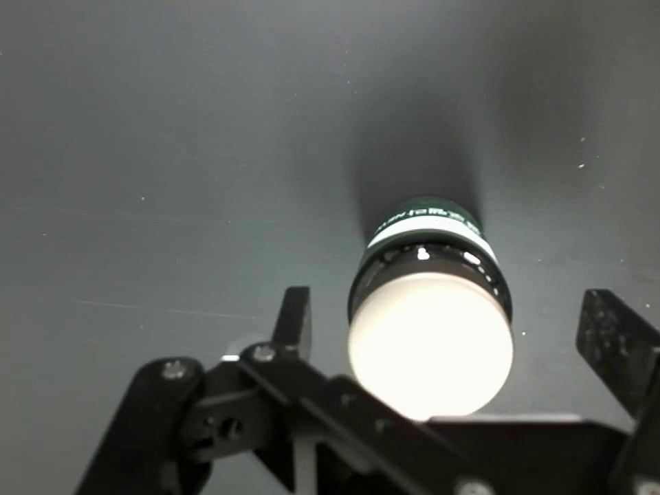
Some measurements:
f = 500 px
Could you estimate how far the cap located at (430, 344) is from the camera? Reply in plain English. The cap located at (430, 344) is at a depth of 7 inches.
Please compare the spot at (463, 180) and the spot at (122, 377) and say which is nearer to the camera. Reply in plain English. When the spot at (463, 180) and the spot at (122, 377) are compared by distance to the camera, the closer is the spot at (463, 180).
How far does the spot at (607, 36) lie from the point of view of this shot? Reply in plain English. The distance from the camera to the spot at (607, 36) is 9 inches.
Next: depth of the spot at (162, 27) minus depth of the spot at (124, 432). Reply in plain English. The distance from the camera to the spot at (162, 27) exceeds that to the spot at (124, 432) by 7 inches.
